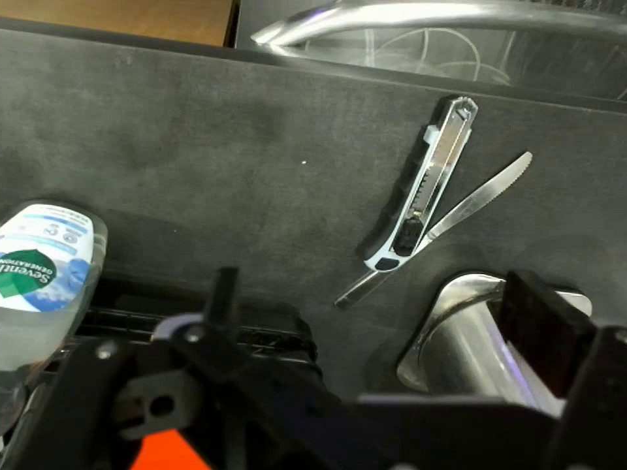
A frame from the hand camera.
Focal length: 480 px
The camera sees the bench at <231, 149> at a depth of 37.3 cm.
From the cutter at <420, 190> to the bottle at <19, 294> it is 29.7 cm.
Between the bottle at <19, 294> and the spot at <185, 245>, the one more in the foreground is the bottle at <19, 294>.
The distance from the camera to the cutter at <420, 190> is 38.9 cm.
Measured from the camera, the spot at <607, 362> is 10.3 cm away.
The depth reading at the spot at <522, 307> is 15.2 cm.
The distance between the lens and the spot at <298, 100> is 35.8 cm.
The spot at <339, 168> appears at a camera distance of 39.1 cm.
